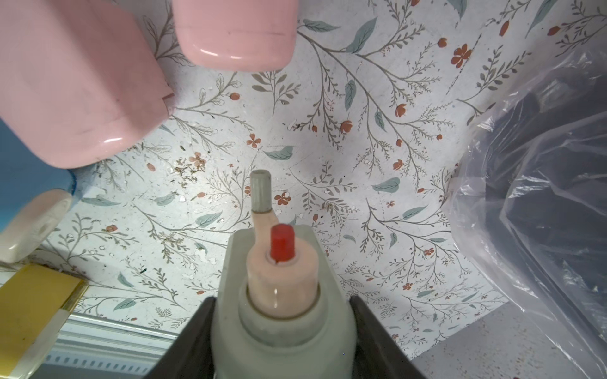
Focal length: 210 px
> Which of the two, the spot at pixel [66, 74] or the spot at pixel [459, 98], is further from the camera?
The spot at pixel [459, 98]
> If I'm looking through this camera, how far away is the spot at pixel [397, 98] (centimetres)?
19.3 centimeters
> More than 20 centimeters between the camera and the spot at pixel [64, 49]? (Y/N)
N
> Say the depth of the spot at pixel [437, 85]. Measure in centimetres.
19.2 centimeters
